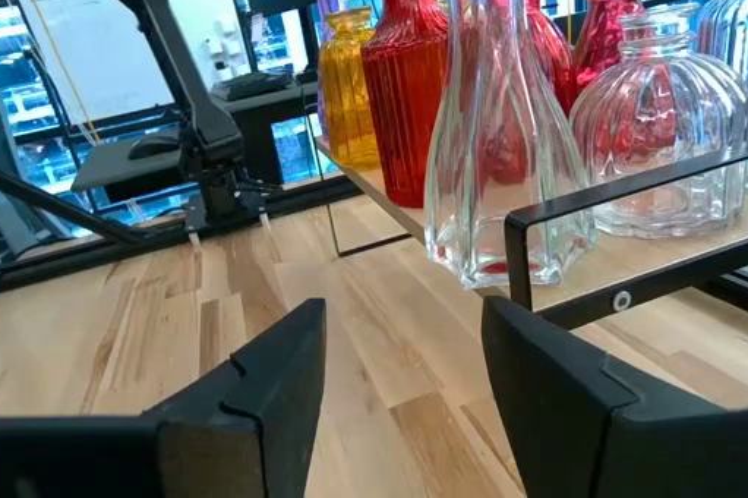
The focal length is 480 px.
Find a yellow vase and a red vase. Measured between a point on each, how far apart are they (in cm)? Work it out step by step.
Yellow vase: pixel (354, 151), depth ≈ 36.6 cm
Red vase: pixel (406, 49), depth ≈ 23.4 cm
Difference in the image plane ≈ 3.8 cm
Depth difference = 36.6 − 23.4 = 13.2 cm
Total distance = √(difference in the image plane² + depth difference²) = √(3.8² + 13.2²) = 13.7 cm
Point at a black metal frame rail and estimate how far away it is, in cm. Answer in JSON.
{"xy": [573, 314], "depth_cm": 15.9}
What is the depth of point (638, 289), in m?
0.163
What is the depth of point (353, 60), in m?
0.335
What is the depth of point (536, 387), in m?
0.080
